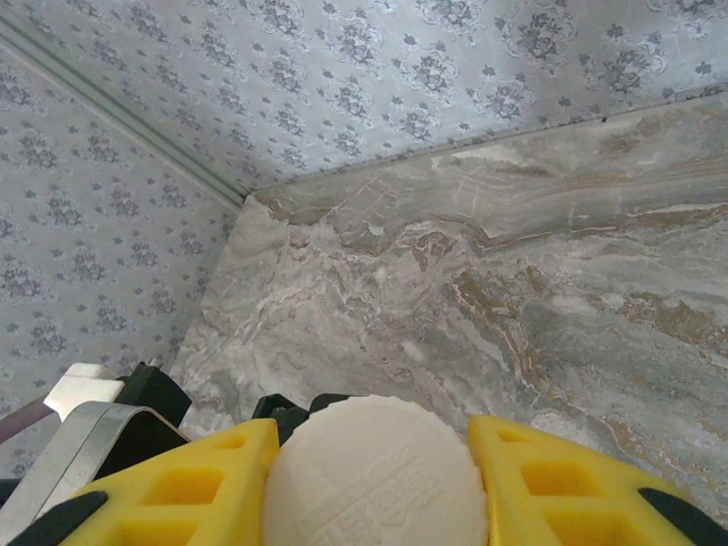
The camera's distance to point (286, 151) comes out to 27 inches.
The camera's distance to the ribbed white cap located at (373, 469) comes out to 3 inches.
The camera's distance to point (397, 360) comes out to 18 inches.
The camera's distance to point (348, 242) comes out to 23 inches.
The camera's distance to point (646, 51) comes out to 15 inches.
